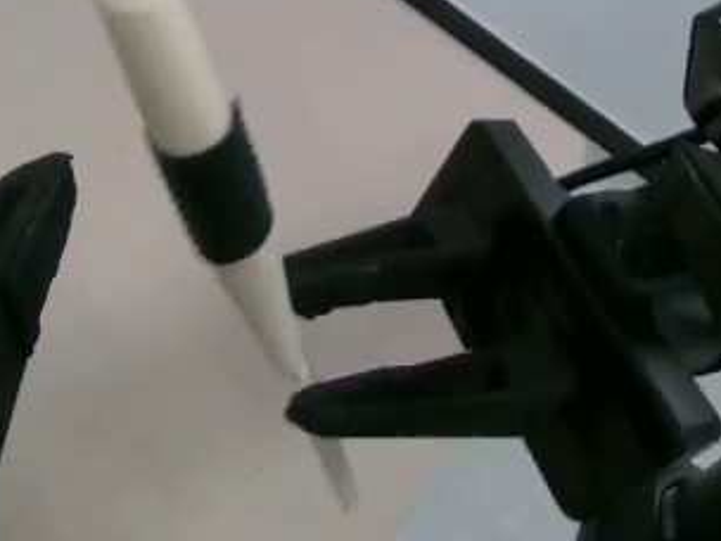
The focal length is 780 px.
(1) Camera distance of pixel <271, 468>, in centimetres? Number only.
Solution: 43.9
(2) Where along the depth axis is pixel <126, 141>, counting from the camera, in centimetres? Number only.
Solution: 54.5
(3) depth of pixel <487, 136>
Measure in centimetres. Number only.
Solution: 23.2
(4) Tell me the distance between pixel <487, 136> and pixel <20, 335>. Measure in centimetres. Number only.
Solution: 15.9
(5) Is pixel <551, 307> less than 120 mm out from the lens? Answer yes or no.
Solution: No.
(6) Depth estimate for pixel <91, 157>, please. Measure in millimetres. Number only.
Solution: 519
